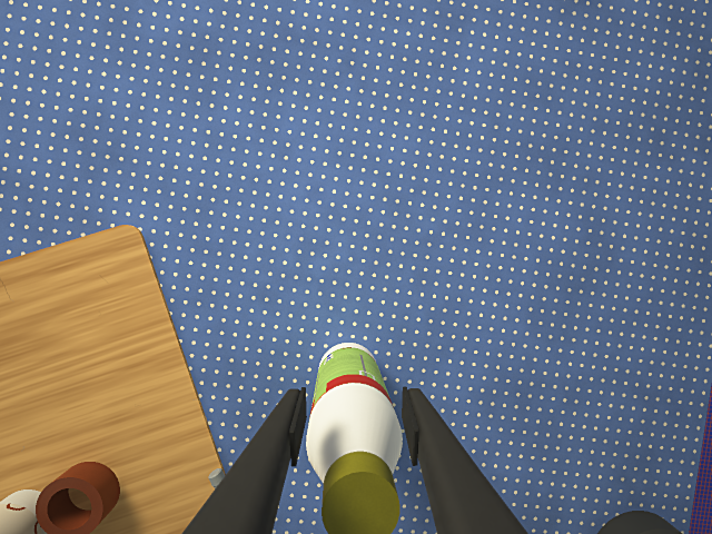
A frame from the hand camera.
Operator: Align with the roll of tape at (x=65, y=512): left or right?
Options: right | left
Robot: left
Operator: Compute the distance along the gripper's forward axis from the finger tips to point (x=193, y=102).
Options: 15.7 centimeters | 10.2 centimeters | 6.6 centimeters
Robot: 15.7 centimeters
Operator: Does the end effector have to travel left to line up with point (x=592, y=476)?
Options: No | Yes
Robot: No
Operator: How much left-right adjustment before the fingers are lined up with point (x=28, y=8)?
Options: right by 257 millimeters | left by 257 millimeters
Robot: left by 257 millimeters
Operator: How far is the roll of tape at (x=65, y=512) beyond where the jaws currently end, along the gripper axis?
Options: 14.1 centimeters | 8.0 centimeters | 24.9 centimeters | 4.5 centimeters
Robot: 8.0 centimeters
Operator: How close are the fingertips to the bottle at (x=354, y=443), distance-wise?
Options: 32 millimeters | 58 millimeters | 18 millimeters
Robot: 18 millimeters
